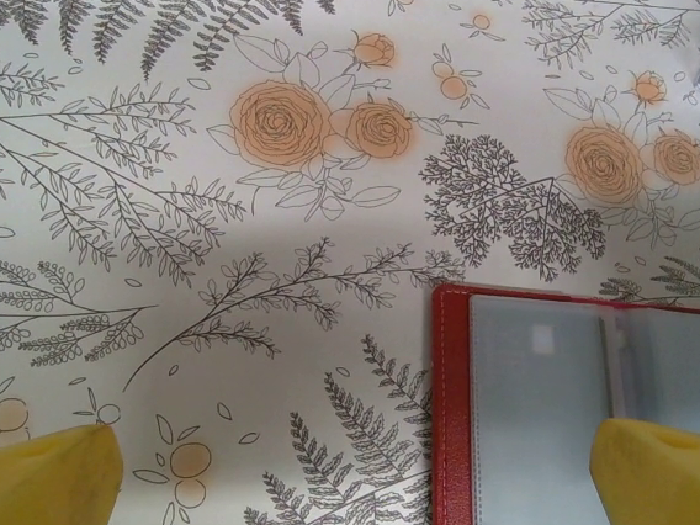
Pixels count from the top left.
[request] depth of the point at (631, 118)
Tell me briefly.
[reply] Maybe 23.0 centimeters.
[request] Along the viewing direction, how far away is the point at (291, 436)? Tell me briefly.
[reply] Estimated at 16.3 centimeters.
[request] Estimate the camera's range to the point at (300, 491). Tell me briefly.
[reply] About 15.8 centimeters.
